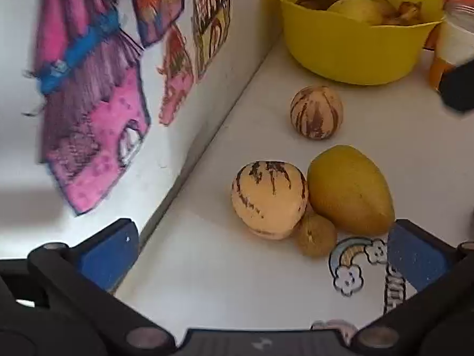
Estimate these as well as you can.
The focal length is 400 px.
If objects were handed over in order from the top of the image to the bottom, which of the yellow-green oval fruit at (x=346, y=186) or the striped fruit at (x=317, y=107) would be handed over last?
the yellow-green oval fruit

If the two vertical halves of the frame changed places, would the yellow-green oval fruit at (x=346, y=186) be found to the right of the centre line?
no

